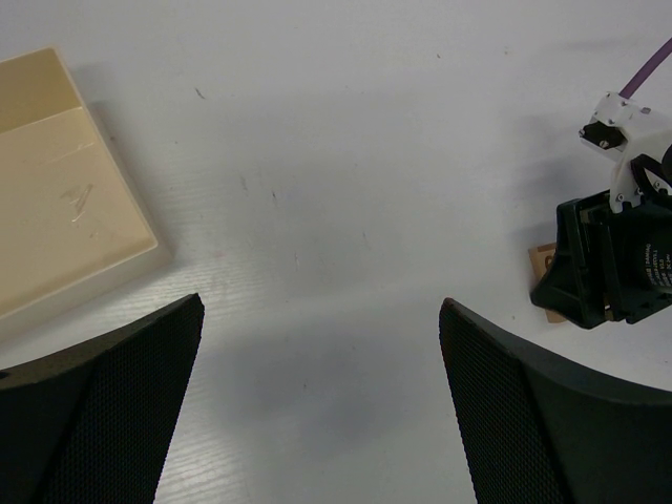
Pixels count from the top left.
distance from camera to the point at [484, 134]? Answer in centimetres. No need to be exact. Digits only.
41
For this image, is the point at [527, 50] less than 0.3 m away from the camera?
nope
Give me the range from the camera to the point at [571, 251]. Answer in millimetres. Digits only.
312
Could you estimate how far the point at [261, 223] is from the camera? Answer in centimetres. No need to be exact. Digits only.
35
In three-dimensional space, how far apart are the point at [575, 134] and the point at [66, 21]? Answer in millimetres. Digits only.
497
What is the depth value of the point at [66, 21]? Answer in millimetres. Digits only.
336
